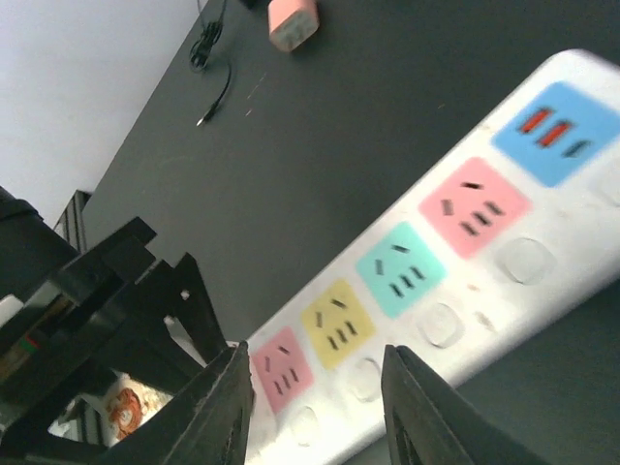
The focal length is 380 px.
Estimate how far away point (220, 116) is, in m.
0.402
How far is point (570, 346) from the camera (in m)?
0.150
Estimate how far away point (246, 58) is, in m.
0.404
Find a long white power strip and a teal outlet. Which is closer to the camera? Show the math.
Long white power strip: at (502, 237), depth ≈ 14.7 cm
Teal outlet: at (399, 270), depth ≈ 17.4 cm
Compare the depths: 14.7 < 17.4
Closer: long white power strip
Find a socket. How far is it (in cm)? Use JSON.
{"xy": [336, 322], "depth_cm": 19.1}
